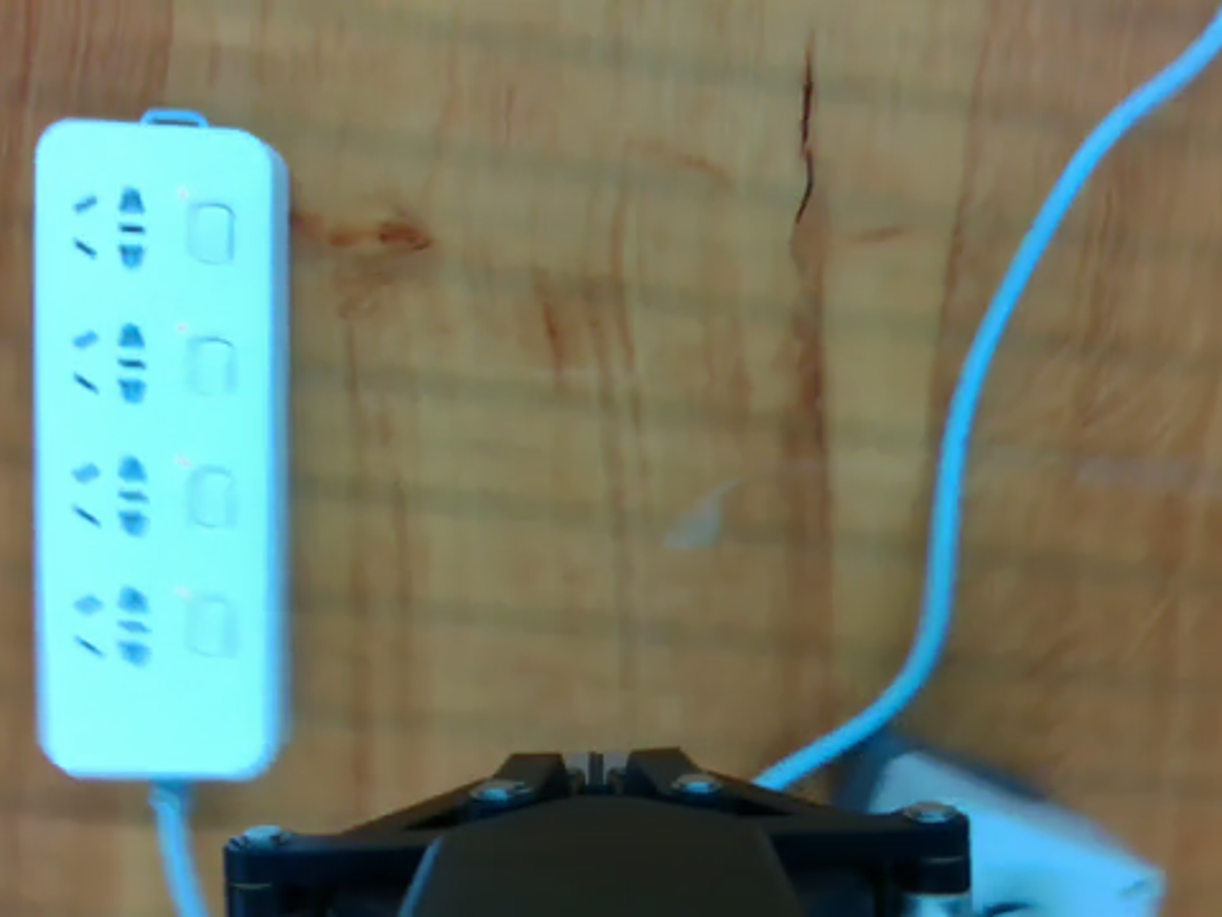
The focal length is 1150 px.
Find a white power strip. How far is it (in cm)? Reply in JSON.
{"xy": [164, 189], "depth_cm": 36.4}
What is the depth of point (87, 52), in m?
0.386
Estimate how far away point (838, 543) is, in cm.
41.5
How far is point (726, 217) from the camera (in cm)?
40.3
